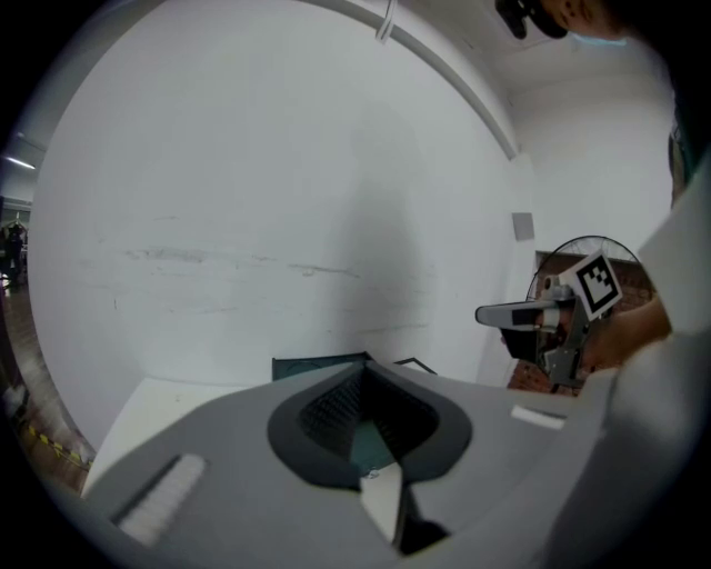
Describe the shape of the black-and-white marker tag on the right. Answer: Flat and square.
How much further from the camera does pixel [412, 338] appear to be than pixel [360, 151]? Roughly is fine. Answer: approximately 18 centimeters
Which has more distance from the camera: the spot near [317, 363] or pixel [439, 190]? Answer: pixel [439, 190]
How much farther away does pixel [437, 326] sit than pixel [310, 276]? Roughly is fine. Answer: approximately 25 centimeters
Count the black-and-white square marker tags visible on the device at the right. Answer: There is one marker tag visible.
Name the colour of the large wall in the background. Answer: The large wall is white.
